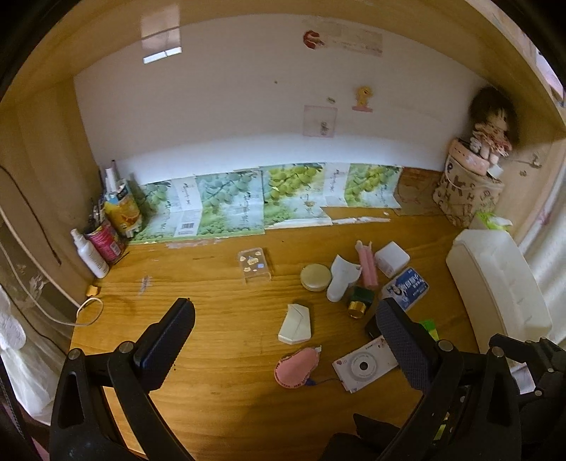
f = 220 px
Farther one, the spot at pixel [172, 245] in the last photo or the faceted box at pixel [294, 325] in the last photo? The spot at pixel [172, 245] in the last photo.
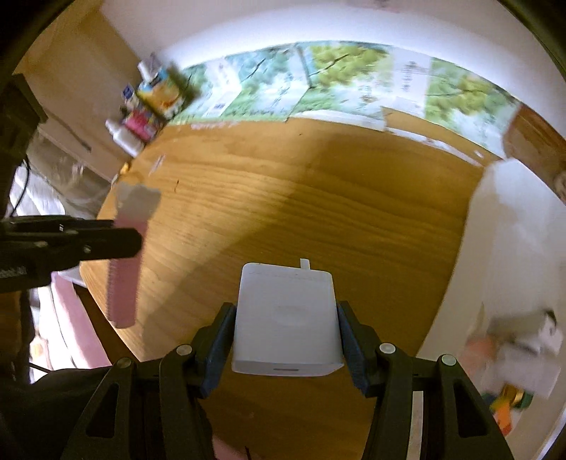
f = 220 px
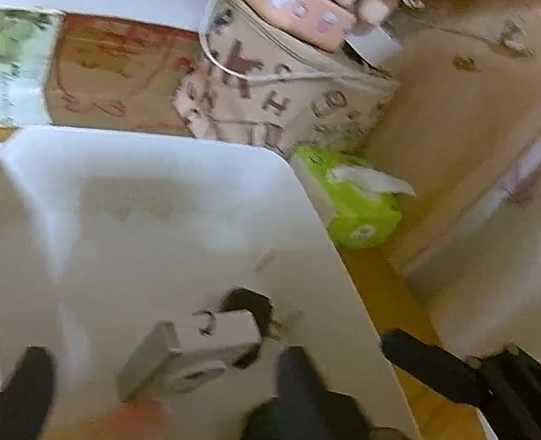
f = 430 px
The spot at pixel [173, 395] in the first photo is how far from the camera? 0.228 meters.
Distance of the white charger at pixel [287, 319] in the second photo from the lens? 0.100 meters.
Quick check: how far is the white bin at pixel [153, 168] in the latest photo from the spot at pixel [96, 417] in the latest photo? 0.186 meters.
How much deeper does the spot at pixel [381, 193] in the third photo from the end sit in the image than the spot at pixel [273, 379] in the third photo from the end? 0.293 meters.
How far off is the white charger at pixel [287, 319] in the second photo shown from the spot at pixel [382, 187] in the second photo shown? 0.204 meters.
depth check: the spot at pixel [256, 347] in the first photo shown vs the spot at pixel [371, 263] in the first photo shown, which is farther The spot at pixel [371, 263] in the first photo shown.
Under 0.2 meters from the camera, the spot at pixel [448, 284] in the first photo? No.
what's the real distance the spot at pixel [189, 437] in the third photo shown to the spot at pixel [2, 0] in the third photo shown 0.380 meters.
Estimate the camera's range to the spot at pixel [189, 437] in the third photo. 0.256 meters.
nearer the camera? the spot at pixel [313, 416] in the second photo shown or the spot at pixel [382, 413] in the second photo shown The spot at pixel [382, 413] in the second photo shown.
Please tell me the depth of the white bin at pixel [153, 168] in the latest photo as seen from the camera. 0.318 meters.
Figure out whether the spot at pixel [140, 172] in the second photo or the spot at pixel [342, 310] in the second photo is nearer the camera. The spot at pixel [342, 310] in the second photo.
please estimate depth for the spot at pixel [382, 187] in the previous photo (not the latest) 0.232 meters.
